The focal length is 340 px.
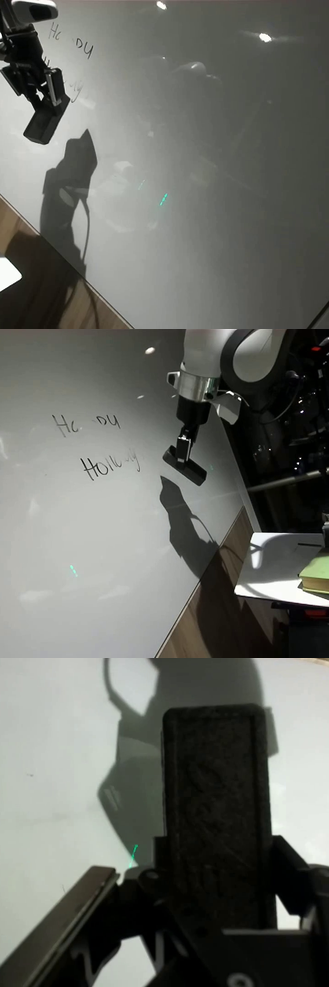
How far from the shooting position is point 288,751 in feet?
1.227

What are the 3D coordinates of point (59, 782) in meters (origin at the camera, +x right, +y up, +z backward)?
(-0.096, 0.037, -0.306)

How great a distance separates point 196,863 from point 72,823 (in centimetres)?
17.0

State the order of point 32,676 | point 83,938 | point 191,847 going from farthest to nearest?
point 32,676, point 191,847, point 83,938

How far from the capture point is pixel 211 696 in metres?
0.395

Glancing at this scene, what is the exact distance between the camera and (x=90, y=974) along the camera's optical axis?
0.099m

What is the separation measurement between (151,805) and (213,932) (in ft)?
0.739

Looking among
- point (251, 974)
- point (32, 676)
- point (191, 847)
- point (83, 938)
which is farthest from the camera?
point (32, 676)

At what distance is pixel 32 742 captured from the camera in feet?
1.075

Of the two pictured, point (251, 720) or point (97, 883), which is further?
point (251, 720)

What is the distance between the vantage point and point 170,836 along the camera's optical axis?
146 millimetres

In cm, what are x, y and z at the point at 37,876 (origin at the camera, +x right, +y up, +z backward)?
(-10.0, -4.3, -26.3)

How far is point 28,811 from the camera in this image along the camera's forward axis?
0.288 metres

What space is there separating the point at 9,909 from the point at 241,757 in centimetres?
20.4

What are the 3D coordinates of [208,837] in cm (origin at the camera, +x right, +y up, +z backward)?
(1.9, -0.7, -14.7)

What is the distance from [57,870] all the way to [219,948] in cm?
21.2

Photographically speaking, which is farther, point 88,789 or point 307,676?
point 307,676

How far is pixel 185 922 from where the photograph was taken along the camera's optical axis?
90 millimetres

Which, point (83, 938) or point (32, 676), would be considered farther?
point (32, 676)

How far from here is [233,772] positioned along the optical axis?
15.1 centimetres

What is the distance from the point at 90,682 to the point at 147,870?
321mm

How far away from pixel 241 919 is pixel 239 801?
0.051 m

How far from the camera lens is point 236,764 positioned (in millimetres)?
152
